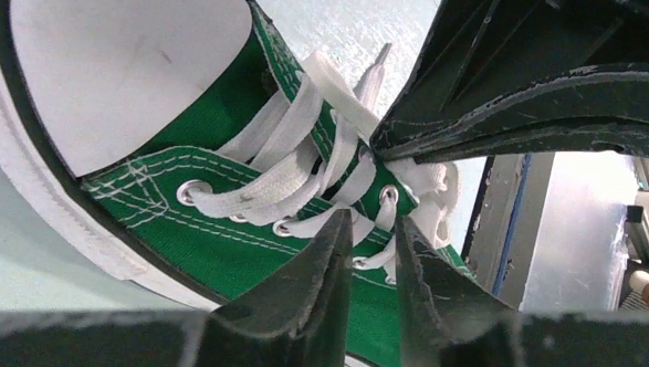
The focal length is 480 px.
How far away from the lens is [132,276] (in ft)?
0.505

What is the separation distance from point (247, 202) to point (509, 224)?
1.019 ft

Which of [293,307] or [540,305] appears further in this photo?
[540,305]

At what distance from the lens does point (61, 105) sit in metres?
0.120

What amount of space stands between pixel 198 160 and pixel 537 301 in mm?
421

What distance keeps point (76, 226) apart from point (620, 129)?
0.147 meters

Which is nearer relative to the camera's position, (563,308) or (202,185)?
(202,185)

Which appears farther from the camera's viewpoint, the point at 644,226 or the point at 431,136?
the point at 644,226

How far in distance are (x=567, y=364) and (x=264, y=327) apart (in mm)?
47

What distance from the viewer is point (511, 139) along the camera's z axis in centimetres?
13.9

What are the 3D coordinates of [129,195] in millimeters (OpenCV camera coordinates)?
(-52, 3, 134)

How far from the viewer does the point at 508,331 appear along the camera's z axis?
3.2 cm

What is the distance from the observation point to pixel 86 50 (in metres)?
0.118

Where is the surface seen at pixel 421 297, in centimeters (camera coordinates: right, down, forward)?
(1.7, 2.0, 8.2)

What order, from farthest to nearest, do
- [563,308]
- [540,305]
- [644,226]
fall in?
[644,226]
[563,308]
[540,305]

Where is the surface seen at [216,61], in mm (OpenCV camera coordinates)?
(-30, -34, 136)

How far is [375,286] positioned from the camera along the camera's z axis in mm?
197

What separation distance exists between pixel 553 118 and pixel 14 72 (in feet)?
0.435

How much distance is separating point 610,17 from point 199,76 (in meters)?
0.107

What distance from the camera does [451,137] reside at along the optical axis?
5.75 inches

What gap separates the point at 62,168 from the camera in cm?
12.6

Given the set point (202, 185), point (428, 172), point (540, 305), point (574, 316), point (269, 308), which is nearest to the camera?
point (574, 316)

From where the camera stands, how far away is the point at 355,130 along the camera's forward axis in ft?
0.538
